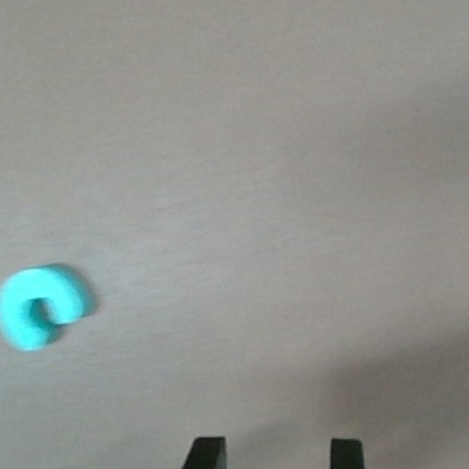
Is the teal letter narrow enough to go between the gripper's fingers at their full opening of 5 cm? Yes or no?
Yes.
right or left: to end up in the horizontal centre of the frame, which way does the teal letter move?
Right.
